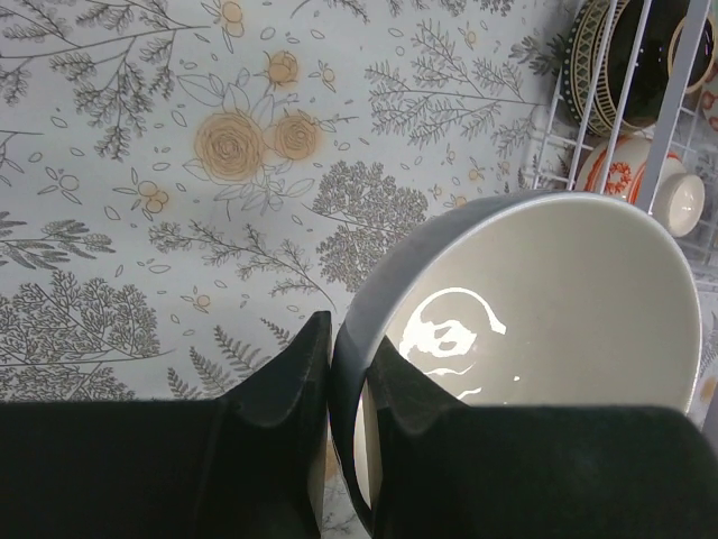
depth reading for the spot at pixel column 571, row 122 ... 37.2 centimeters.
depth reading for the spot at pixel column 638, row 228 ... 12.5 centimeters.
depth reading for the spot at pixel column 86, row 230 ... 23.0 centimeters.
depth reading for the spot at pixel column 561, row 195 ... 11.1 centimeters.
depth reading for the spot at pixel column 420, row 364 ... 17.9 centimeters.
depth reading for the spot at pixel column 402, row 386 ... 8.6 centimeters.
